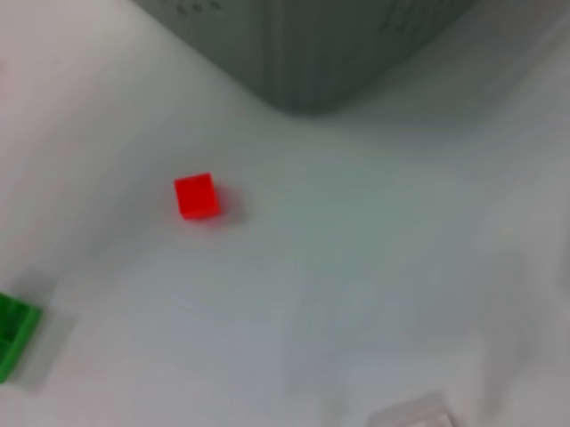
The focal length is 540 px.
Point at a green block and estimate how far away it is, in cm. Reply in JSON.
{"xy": [13, 338], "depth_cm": 21.0}
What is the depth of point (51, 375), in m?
0.213
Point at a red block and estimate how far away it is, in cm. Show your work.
Location: (197, 197)
Opposite edges: (193, 175), (202, 219)
Size in pixels = √((202 - 193)² + (219 - 175)²) = 45 px
True size ≈ 1.9 cm
Depth = focal length × true size / size in pixels = 540 × 1.9 / 45 = 22.8 cm
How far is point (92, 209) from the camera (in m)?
0.233
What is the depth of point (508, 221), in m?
0.233
